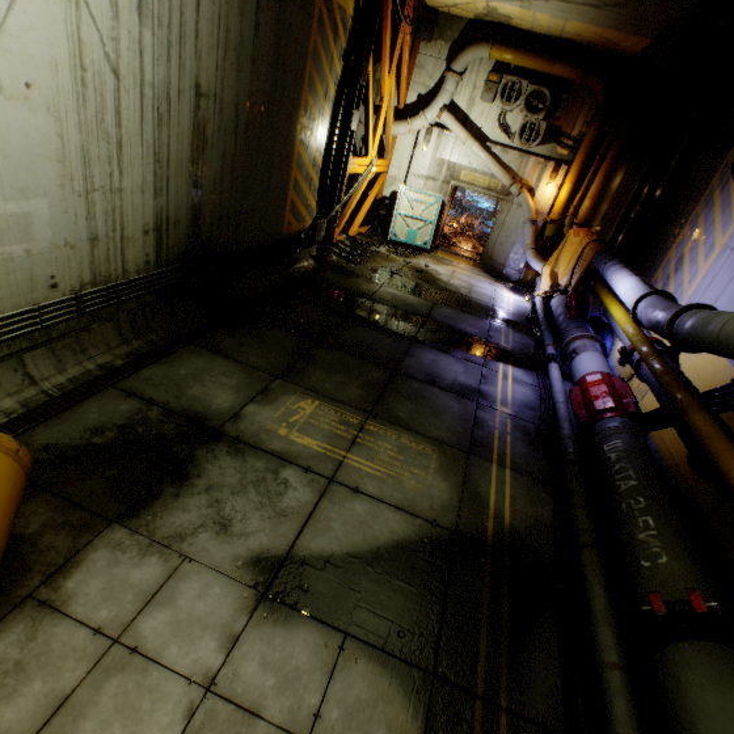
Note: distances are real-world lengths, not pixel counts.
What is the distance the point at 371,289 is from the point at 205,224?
15.8 ft

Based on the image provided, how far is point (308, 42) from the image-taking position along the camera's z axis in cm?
782

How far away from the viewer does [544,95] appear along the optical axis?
13167mm

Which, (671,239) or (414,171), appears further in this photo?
(414,171)

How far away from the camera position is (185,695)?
2811 millimetres

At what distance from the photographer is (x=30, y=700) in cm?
262

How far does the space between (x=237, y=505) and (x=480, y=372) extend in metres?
5.45

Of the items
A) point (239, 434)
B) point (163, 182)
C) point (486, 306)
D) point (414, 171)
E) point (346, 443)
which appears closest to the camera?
point (239, 434)

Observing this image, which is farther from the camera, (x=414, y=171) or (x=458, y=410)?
(x=414, y=171)

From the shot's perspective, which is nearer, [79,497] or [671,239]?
[79,497]

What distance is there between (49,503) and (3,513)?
0.75 metres

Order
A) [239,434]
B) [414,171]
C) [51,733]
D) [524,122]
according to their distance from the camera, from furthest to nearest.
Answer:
[414,171] → [524,122] → [239,434] → [51,733]

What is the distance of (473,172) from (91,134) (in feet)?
43.0

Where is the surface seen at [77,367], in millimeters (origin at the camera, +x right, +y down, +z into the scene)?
(-3589, 9, 5292)

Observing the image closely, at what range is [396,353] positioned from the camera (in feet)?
26.2

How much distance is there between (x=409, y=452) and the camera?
5.55 meters

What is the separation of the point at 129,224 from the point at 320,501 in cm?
427

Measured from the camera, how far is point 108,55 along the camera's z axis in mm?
4456

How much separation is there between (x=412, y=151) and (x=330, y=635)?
15.8 meters

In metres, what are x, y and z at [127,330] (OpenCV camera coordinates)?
(-3.39, -0.51, 6.03)

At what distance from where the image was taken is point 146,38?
4.78 m

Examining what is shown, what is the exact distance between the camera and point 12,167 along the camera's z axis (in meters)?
3.99

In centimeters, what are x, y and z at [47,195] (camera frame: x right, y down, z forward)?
(-327, -176, 439)
